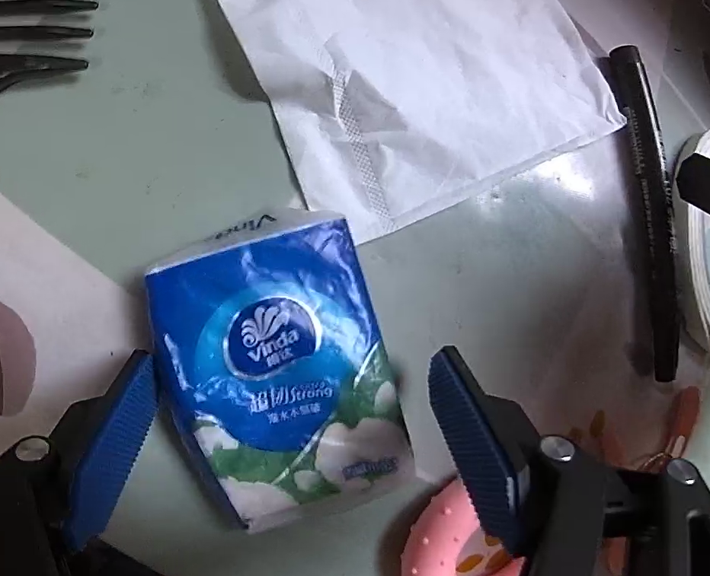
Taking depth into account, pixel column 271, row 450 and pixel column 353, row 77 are 104 millimetres apart.
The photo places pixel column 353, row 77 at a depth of 125 millimetres.
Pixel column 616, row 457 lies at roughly 161 millimetres from the camera.
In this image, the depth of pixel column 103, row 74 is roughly 110 millimetres.
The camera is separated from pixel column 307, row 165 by 126 millimetres.
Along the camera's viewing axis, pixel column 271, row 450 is 113 millimetres out.
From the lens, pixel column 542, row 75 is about 143 millimetres away.
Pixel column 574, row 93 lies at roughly 147 millimetres from the camera.
